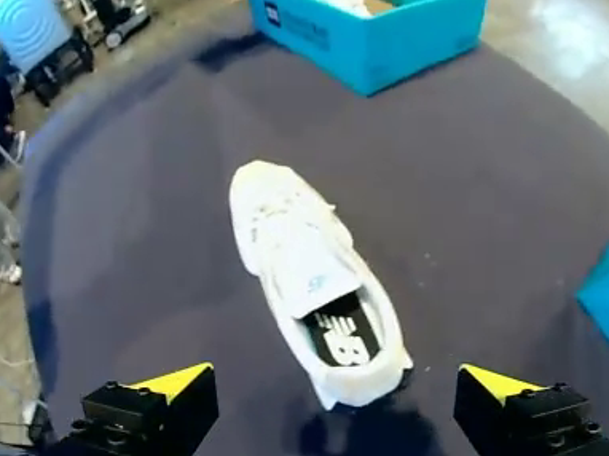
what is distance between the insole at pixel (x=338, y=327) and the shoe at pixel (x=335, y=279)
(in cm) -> 5.5 centimetres
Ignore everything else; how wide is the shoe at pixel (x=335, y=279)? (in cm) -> 8.4 centimetres
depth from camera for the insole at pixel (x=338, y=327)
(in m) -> 0.295 metres
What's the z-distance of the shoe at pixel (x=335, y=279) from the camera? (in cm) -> 26.5 centimetres
